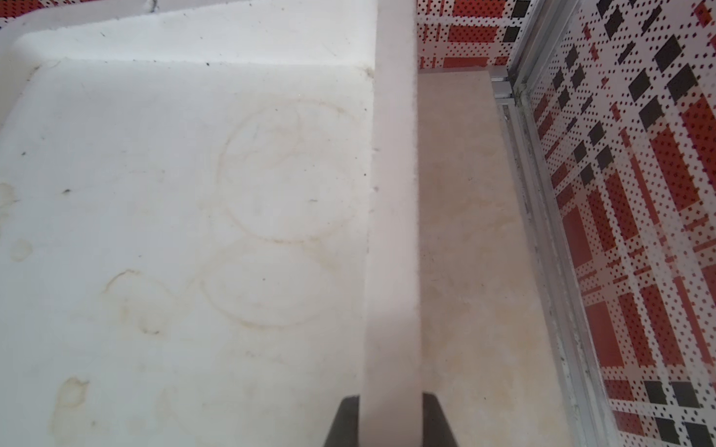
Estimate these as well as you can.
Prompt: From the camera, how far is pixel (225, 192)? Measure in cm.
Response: about 13.9 centimeters

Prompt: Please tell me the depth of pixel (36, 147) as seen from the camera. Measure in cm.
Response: about 16.1 centimeters

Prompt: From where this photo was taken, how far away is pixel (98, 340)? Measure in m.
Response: about 0.121 meters

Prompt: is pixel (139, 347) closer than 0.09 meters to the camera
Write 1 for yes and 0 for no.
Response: 0

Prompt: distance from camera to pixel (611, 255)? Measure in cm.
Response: about 35.3 centimeters

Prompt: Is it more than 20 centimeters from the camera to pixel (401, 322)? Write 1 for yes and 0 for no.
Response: 0

